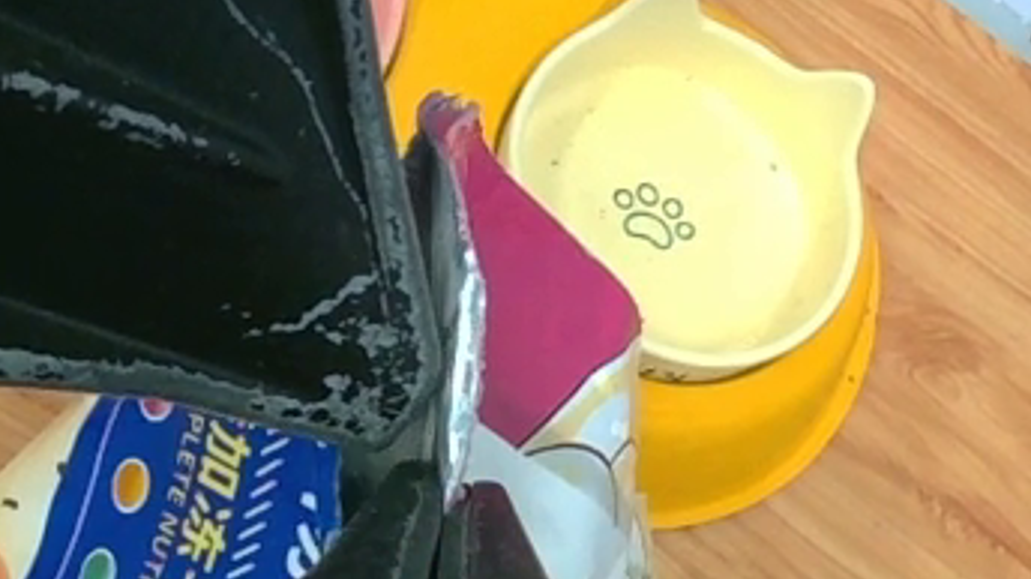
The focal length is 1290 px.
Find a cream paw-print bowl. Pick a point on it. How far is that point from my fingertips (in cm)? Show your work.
Where the fingertips would meet: pixel (445, 500), depth ≈ 14.9 cm
Cream paw-print bowl: pixel (681, 142), depth ≈ 46.3 cm
Ahead = object depth − fingertip depth = 46.3 − 14.9 = 31.4 cm
Right of the fingertips ≈ 7.2 cm
Down from the fingertips ≈ -9.0 cm
Distance = √(ahead² + right² + down²) = √(31.4² + 7.2² + (-9.0)²) = 33.4 cm
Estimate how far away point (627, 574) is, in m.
0.23
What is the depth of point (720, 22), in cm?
48.9
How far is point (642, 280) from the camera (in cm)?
44.2
